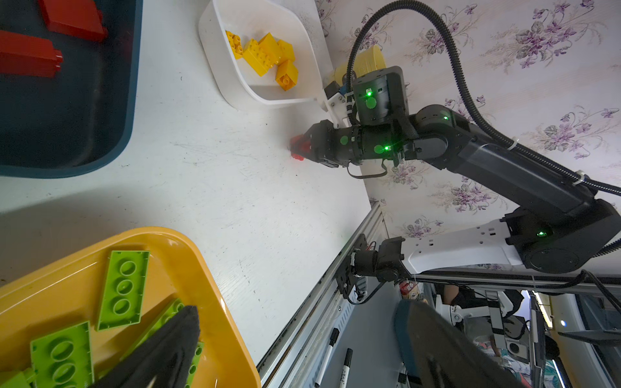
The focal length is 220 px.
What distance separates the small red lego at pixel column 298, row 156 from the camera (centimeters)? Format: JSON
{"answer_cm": 46.0}
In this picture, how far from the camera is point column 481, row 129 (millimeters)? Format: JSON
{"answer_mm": 306}
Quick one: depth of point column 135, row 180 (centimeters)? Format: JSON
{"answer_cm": 23.9}
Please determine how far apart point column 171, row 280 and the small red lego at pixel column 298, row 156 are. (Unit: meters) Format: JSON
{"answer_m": 0.301}
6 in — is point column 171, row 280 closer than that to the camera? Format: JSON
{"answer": false}
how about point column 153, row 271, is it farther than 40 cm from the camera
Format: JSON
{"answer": false}
